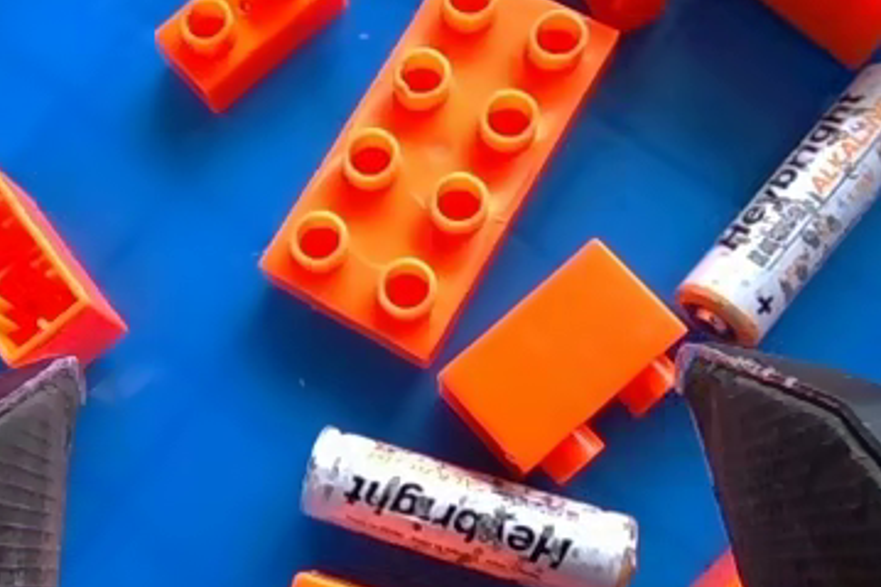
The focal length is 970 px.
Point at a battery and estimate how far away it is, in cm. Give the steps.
Pixel: (784, 237)
Opposite edges: (776, 172), (848, 231)
Span in the image = √((848 - 776)² + (231 - 172)²) = 93 px
True span ≈ 1.3 cm
Distance from the camera = focal length · true span / span in the image = 970 · 1.3 / 93 = 13.6 cm
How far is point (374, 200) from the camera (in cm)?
15.3
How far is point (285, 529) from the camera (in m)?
0.150
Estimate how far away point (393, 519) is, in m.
0.135
